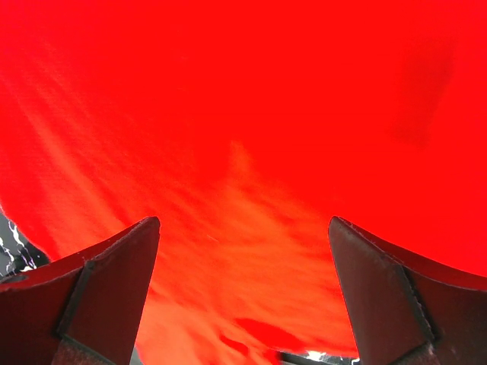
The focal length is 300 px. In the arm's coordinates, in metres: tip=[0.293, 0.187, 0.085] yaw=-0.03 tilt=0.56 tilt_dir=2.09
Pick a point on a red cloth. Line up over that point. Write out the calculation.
Red cloth: pixel (247, 122)
Going straight down, the gripper lands at: (275, 175)
Error right in the image ≈ -0.019 m
Error up in the image ≈ 0.037 m
Image right, in the arm's axes = (cos(yaw), sin(yaw)) = (cos(-0.03), sin(-0.03)) = (1.000, -0.030)
Image up, in the arm's axes = (-sin(yaw), cos(yaw)) = (0.030, 1.000)
Move = error right × image right + error up × image up = -0.019 × (1.000, -0.030) + 0.037 × (0.030, 1.000) = (-0.018, 0.038) m
Goal = tip + move = (0.293, 0.187) + (-0.018, 0.038) = (0.275, 0.225) m
Distance to move = √((-0.018)² + 0.038²) = 0.042 m
Lined up already (within 0.02 m)? 0.042 ≥ 0.02, so no
